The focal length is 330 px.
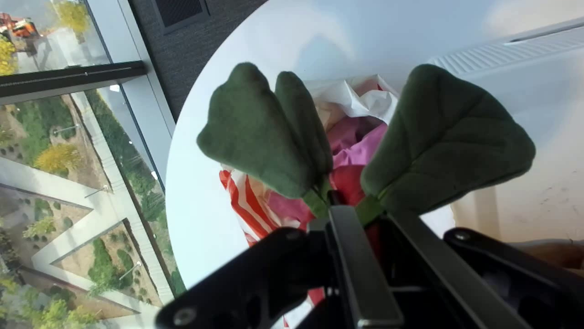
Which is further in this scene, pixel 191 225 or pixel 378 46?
pixel 191 225

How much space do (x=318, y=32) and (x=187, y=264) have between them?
1.840 feet

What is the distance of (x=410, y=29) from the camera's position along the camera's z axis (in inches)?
17.22

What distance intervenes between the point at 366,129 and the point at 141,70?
53.96 inches

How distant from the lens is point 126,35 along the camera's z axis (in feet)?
4.838

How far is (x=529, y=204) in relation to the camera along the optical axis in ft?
1.055

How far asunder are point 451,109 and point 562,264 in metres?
0.253

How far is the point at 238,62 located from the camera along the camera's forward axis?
54.0 cm

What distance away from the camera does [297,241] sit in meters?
0.116

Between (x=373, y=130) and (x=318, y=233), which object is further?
(x=373, y=130)

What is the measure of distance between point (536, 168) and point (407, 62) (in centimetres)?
21.3

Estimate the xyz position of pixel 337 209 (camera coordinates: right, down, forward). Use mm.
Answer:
(18, 17, 134)

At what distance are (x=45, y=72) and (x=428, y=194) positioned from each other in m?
1.334

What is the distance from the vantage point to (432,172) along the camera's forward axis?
148 millimetres

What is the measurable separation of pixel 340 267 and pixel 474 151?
9.5 cm

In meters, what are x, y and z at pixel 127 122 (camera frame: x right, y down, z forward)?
(-0.805, -0.212, 1.629)

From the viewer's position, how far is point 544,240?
0.327 metres

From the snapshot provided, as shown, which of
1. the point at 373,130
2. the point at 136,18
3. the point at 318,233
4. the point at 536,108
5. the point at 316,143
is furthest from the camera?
the point at 136,18

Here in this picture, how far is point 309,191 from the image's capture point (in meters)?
0.168

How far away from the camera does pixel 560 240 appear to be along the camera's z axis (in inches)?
12.68

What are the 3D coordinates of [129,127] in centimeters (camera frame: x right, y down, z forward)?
(-80.2, -18.9, 163.6)

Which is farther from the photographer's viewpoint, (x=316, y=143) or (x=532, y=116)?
(x=532, y=116)

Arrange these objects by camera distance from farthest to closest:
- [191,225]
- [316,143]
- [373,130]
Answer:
[191,225] > [373,130] > [316,143]
